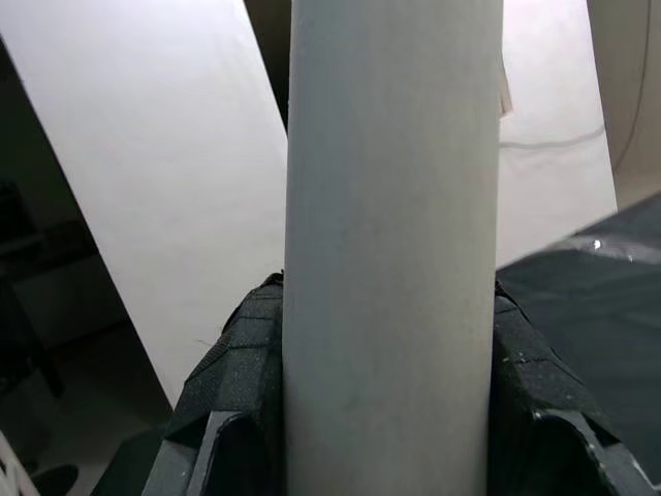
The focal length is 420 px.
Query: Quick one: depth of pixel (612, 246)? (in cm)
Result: 46.3
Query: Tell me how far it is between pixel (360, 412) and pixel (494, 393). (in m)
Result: 0.022
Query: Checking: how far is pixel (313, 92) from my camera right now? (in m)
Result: 0.061
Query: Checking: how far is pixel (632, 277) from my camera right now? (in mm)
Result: 390
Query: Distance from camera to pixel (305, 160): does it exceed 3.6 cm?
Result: Yes
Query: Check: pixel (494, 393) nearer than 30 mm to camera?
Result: No
